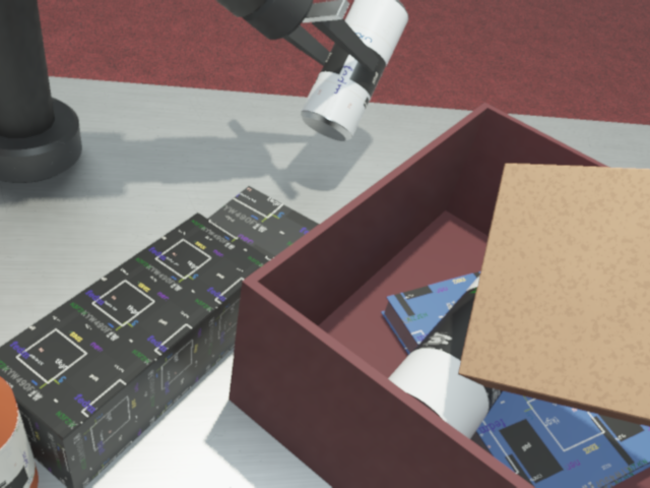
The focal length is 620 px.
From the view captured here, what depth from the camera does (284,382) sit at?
36.2cm

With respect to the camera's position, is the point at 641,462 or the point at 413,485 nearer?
the point at 413,485

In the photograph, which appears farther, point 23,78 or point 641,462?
point 23,78

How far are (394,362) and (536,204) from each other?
0.18 m

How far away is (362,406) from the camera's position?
12.76 inches

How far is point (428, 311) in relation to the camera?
1.570 ft

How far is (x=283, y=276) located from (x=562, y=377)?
0.16m

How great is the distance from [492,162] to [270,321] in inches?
11.64

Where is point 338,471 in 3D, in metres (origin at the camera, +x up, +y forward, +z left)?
(-0.137, 0.373, -0.008)

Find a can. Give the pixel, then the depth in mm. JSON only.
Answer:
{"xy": [348, 76], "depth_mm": 554}

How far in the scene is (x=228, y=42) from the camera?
214.0cm

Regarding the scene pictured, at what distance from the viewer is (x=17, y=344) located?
1.140 ft

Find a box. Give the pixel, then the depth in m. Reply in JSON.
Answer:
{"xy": [126, 348], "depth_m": 0.358}

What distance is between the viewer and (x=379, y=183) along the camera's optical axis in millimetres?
422

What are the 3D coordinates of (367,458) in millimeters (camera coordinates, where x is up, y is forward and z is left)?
(-119, 346, -24)

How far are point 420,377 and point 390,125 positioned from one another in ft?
1.32

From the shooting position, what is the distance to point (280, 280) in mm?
366

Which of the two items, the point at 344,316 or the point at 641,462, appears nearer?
the point at 641,462

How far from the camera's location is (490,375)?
0.32 metres
